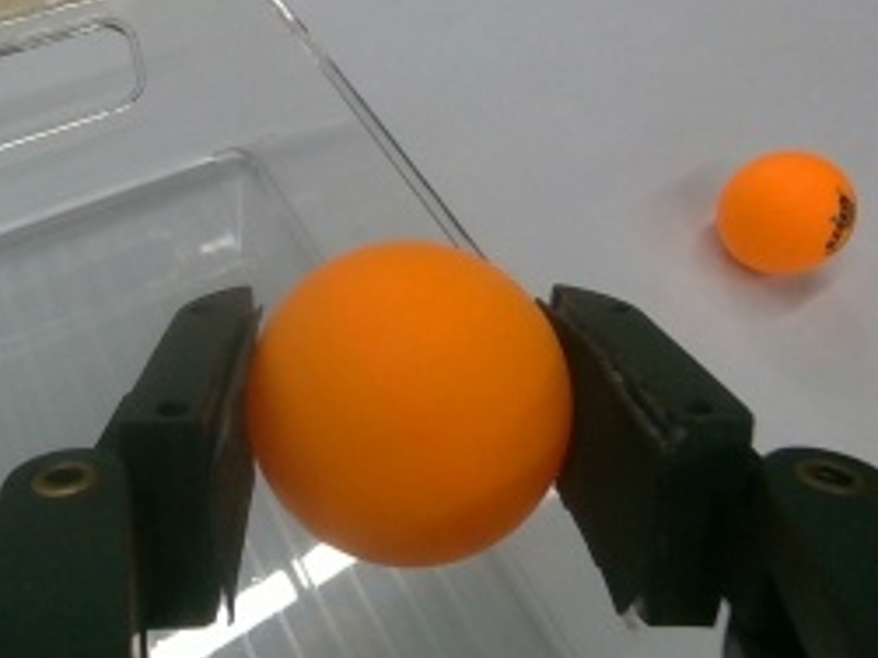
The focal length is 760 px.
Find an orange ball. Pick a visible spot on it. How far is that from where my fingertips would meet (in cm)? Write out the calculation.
Where the fingertips would meet: at (394, 351), depth ≈ 11.4 cm
Orange ball: at (788, 204), depth ≈ 23.2 cm
Ahead = object depth − fingertip depth = 23.2 − 11.4 = 11.8 cm
Right of the fingertips ≈ 13.2 cm
Down from the fingertips ≈ -3.7 cm
Straight-line distance = √(ahead² + right² + down²) = √(11.8² + 13.2² + (-3.7)²) = 18.1 cm
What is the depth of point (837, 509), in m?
0.061
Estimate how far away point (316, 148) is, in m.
0.283
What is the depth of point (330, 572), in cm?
20.1
